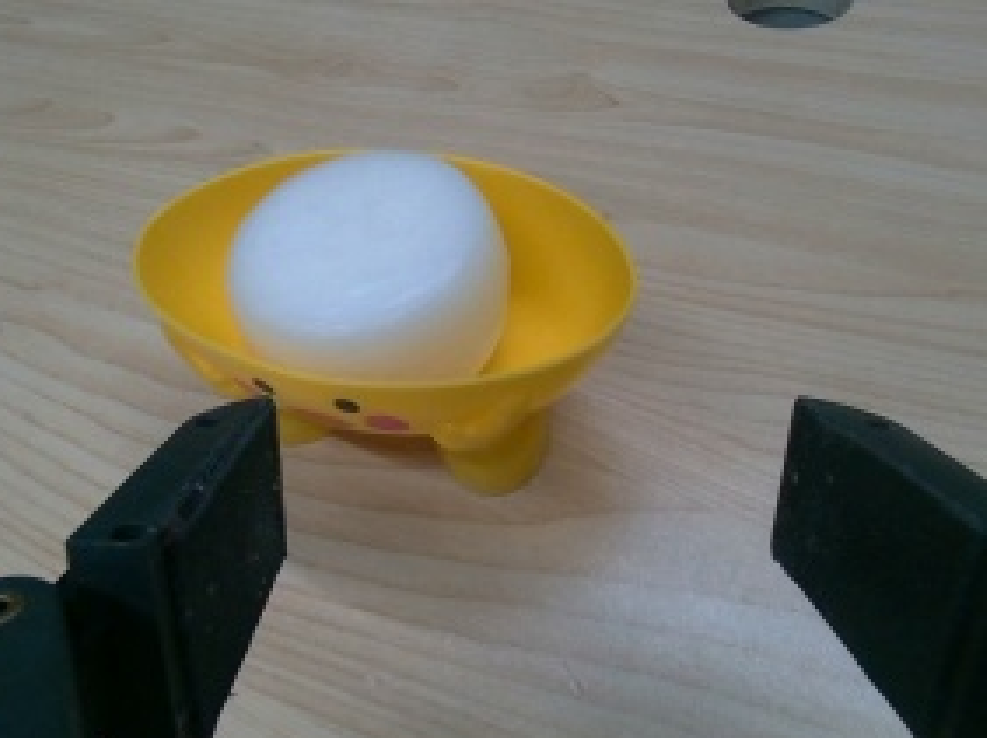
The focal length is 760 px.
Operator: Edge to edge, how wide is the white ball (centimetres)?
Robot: 6.4
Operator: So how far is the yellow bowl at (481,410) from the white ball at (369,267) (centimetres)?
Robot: 4.0
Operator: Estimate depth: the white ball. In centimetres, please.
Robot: 16.6
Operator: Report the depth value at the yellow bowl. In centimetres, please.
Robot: 16.1
